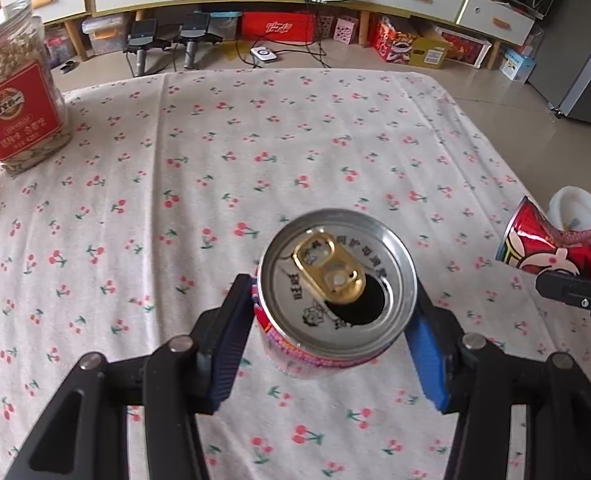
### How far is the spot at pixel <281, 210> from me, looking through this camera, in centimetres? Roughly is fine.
25 cm or so.

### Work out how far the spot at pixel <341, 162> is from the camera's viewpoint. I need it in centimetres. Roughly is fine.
Roughly 28 cm.

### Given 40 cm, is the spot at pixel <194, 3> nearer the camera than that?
No

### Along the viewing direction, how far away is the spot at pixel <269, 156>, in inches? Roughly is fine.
I'd say 11 in.

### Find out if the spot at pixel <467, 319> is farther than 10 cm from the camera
Yes

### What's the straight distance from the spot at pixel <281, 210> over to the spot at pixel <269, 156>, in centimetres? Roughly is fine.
I get 6 cm.

